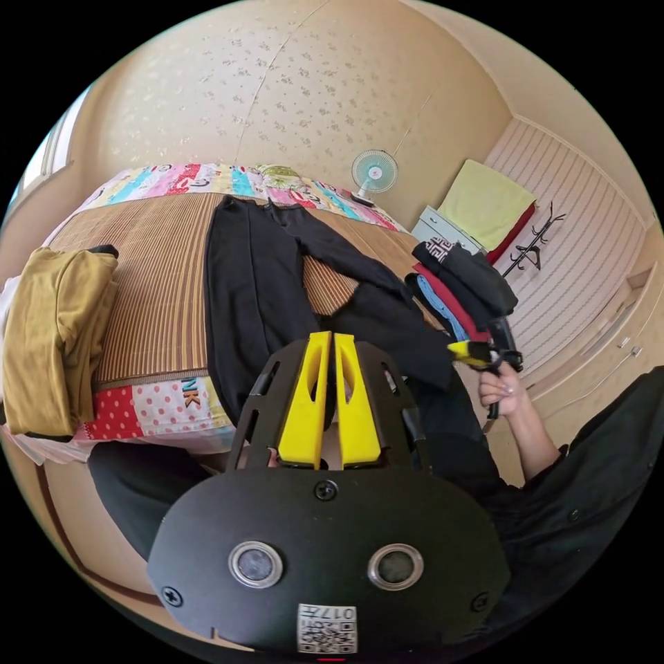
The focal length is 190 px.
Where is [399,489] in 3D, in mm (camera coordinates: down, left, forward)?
(44, -19, 45)

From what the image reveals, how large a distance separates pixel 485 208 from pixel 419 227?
2.976ft

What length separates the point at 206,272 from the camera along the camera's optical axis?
0.38 metres

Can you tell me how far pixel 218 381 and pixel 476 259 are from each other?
2.795 feet

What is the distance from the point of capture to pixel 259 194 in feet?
2.81

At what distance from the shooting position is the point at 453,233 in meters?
1.88

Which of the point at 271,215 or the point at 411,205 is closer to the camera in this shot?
the point at 271,215

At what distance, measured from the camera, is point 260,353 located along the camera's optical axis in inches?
12.53

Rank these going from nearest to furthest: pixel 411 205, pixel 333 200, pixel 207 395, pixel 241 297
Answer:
pixel 207 395 < pixel 241 297 < pixel 333 200 < pixel 411 205

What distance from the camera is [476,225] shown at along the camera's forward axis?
1.73m

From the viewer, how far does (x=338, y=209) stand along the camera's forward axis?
1.14m

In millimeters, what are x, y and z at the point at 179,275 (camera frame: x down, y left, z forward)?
(-150, 368, 365)

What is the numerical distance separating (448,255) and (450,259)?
0.056 feet

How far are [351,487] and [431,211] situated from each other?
2862 mm

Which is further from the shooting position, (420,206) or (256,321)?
(420,206)

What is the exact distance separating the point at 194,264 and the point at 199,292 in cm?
10.9

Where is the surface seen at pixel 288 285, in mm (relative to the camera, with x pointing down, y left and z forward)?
(-120, 104, 427)

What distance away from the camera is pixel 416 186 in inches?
70.56

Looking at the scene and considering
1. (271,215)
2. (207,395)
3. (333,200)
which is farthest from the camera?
(333,200)

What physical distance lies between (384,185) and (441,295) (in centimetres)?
139.1

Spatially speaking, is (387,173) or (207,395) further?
(387,173)

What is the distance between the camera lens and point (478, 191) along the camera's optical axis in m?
1.56

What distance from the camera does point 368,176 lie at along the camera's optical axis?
1.35m
